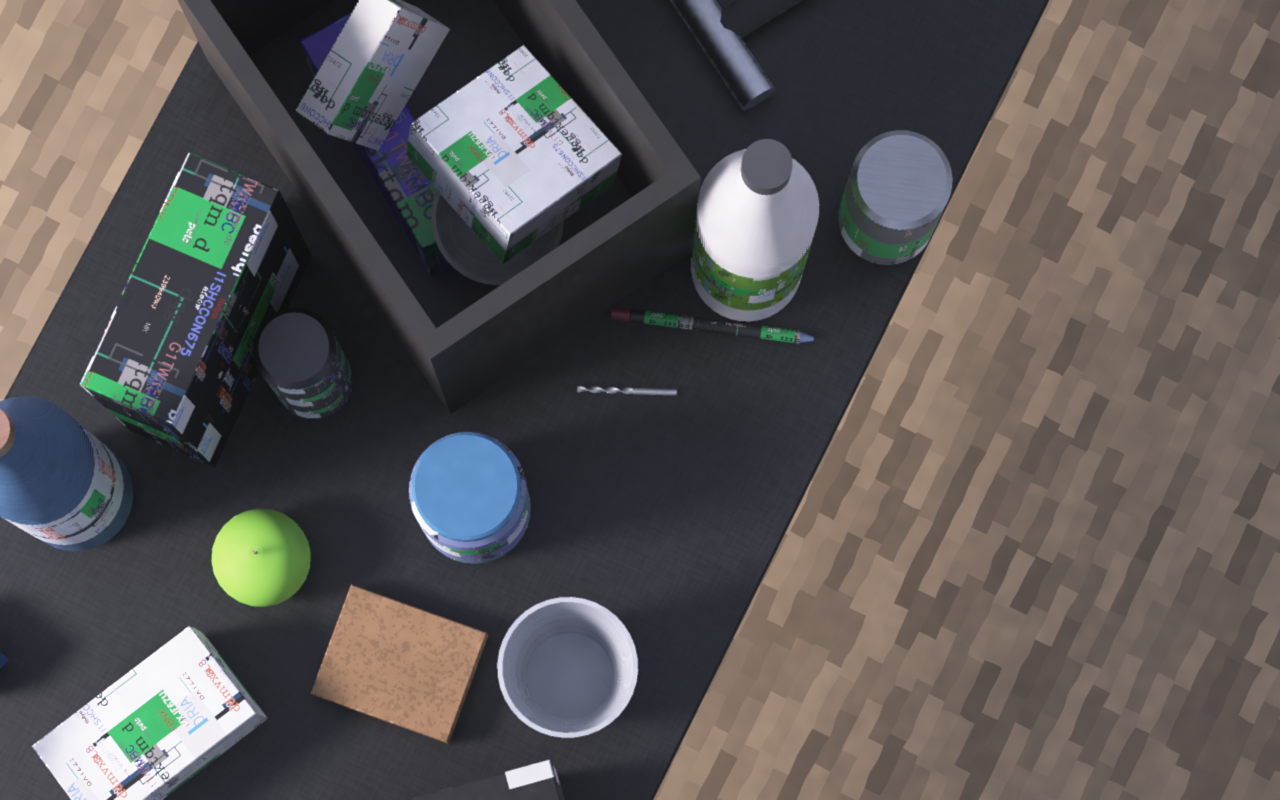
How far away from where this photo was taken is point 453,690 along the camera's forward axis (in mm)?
2004

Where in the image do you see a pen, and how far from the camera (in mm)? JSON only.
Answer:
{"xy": [709, 325], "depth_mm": 2058}

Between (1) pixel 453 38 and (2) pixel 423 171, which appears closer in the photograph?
(2) pixel 423 171

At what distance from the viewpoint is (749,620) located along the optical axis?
2.87 m

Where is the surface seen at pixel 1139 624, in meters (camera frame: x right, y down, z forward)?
(0.474, 0.213, 2.872)

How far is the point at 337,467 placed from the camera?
2.05 meters

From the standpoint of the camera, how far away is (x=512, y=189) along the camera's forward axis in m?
1.90

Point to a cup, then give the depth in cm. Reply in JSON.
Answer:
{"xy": [567, 667], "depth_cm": 202.5}

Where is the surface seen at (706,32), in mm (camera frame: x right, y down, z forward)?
(46, -252, 2074)

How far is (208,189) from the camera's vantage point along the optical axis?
187.7cm

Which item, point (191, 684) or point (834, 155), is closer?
point (191, 684)

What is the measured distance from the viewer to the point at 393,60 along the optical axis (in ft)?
6.37

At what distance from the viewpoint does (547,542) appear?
204.3 cm

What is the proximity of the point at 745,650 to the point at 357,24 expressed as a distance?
109.2 cm

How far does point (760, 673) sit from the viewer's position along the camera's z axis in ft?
9.39

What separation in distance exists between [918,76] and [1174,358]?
89.8 cm

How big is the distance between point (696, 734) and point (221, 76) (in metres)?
1.02

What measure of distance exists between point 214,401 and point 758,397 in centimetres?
37.1

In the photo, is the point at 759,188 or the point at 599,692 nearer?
the point at 759,188
